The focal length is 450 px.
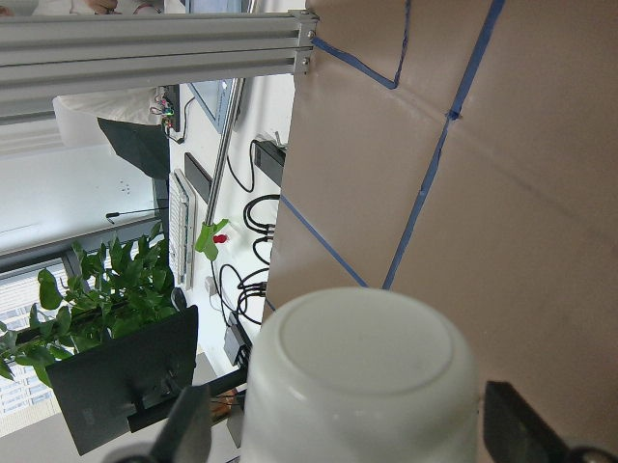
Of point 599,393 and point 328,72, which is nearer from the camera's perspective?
point 599,393

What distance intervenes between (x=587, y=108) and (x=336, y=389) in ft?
0.970

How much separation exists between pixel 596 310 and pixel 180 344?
91.0cm

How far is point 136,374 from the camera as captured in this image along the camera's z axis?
102.8 centimetres

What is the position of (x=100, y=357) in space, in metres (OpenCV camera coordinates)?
(-0.428, 0.257, 0.913)

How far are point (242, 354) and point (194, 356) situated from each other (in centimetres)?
12.9

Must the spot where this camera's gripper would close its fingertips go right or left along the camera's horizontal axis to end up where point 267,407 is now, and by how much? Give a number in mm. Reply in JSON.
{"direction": "left", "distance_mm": 23}

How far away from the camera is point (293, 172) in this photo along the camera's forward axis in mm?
644

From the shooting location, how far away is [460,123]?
39.6 centimetres

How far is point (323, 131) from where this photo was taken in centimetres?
55.8

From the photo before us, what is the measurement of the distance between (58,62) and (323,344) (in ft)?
1.255

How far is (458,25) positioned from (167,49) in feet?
0.866

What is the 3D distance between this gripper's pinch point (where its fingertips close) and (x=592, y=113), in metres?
0.271

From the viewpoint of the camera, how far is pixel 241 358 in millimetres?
1209

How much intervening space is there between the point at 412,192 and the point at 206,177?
749mm

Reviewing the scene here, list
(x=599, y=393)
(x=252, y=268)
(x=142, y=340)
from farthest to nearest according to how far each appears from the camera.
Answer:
1. (x=252, y=268)
2. (x=142, y=340)
3. (x=599, y=393)

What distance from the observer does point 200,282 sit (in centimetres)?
141.8

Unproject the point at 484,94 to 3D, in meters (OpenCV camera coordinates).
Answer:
(0.142, -0.113, 0.369)

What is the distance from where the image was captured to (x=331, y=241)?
0.612 metres

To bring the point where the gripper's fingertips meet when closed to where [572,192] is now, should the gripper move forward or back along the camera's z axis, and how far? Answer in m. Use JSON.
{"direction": "forward", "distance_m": 0.172}

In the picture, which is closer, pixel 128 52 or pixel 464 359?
pixel 464 359

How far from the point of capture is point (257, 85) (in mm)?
803

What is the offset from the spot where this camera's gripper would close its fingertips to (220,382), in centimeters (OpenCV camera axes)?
(-24.5, 33.2, 99.7)

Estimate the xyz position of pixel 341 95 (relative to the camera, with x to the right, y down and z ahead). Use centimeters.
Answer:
(3.5, -15.5, 51.3)

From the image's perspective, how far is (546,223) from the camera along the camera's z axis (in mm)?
355

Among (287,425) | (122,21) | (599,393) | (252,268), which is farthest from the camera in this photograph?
(252,268)

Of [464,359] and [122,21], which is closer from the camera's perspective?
[464,359]
